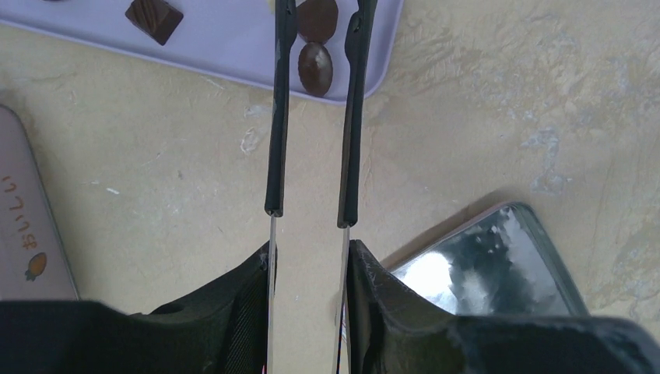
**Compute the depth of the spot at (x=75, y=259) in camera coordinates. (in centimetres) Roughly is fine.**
It's roughly 26 centimetres from the lens.

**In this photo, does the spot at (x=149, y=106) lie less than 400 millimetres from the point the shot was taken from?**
yes

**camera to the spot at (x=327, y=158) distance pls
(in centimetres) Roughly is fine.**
Approximately 26 centimetres.

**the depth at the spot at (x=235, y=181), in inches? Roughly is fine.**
Looks like 10 inches.

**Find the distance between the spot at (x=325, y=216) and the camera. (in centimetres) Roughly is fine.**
Looks like 27 centimetres.

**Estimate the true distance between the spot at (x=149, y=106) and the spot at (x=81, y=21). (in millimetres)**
Roughly 72 millimetres in a straight line.

